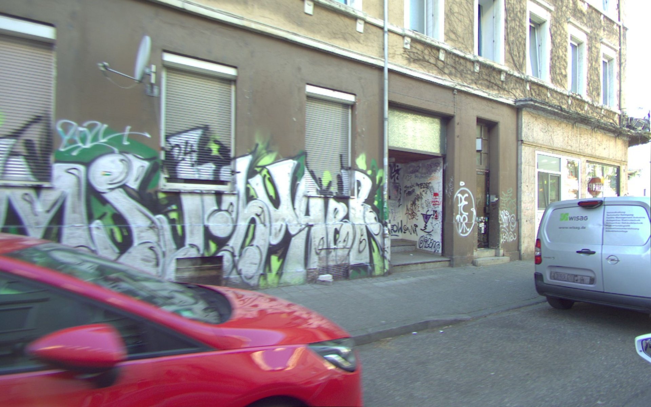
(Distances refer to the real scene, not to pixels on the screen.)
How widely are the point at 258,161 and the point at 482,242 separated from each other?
6.98m

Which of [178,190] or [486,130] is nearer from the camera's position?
[178,190]

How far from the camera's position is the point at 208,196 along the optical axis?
17.9 feet

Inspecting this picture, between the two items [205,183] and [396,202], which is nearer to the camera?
[205,183]

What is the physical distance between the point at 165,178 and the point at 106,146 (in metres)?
0.98

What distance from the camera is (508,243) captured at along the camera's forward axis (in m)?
9.73

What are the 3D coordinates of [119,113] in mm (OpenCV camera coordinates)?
(-2998, -1285, 4803)

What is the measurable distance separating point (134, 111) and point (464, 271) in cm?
717

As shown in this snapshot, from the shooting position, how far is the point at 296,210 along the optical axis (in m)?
6.27

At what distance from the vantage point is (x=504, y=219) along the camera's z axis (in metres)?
9.54

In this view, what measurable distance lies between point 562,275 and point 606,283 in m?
0.54

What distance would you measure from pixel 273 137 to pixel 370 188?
2.29 metres

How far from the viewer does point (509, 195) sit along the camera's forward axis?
32.0 ft

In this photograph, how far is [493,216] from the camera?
31.4 ft

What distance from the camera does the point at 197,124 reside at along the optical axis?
5.59 meters

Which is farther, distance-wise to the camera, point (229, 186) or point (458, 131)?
point (458, 131)

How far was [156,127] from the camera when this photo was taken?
202 inches

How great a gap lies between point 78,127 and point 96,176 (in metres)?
0.67

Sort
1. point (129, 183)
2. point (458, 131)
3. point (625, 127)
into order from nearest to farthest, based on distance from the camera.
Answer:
point (129, 183), point (458, 131), point (625, 127)

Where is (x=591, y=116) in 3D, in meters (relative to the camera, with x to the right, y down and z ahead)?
(9.06, -2.94, 11.46)

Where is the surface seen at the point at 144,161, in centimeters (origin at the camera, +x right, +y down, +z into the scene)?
(-274, -63, 498)

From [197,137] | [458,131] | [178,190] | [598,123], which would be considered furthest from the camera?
[598,123]

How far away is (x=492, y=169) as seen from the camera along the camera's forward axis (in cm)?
956
